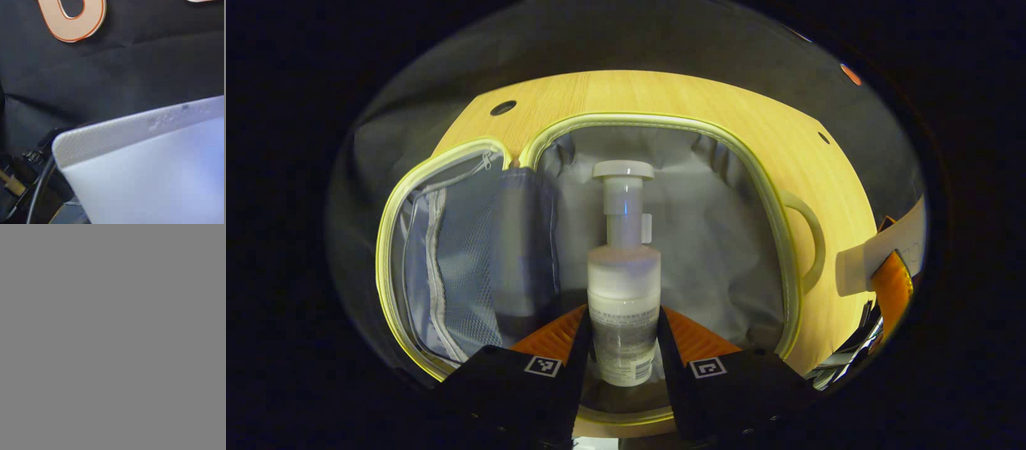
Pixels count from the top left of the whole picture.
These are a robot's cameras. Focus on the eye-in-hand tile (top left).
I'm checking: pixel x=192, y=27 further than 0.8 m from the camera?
no

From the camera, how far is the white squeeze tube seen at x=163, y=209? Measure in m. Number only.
0.06

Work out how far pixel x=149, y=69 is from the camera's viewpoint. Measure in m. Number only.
0.53

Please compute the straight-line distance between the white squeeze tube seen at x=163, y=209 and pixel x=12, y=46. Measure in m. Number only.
0.83

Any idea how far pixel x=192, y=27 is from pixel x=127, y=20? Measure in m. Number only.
0.14

